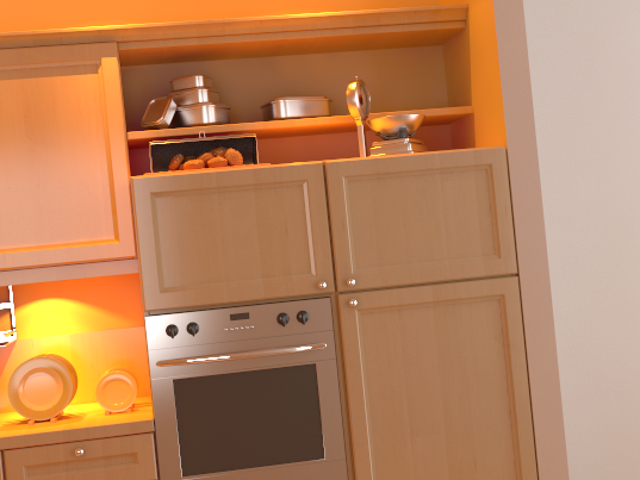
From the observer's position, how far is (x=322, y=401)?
10.8 feet

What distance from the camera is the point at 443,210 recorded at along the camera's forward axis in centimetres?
337

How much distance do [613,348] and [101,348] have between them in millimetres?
1936

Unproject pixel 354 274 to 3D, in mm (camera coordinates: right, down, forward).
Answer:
(108, 108, 3312)

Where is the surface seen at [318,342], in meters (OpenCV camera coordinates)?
(0.00, 0.32, 3.29)

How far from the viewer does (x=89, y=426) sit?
3170 millimetres

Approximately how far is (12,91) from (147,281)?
2.63 ft

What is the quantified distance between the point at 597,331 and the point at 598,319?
5 centimetres

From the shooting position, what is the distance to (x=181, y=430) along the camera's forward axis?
3.22 m

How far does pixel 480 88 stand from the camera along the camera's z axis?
11.8ft

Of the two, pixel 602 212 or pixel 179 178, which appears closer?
pixel 179 178

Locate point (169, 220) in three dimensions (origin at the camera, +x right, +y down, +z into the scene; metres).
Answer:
(-0.46, -0.06, 3.23)

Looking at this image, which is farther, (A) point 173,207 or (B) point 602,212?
(B) point 602,212

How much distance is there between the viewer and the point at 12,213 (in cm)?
342

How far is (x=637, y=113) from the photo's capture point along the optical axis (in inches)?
162

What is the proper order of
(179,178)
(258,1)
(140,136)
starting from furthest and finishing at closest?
(258,1), (140,136), (179,178)

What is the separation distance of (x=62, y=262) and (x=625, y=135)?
218 cm

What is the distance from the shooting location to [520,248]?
340 centimetres

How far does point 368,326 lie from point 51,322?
118 cm

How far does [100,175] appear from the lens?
347 centimetres

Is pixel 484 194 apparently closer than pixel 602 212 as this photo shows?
Yes

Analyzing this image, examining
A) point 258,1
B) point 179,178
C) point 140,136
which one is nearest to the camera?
point 179,178

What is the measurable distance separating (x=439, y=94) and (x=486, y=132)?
1.51 feet
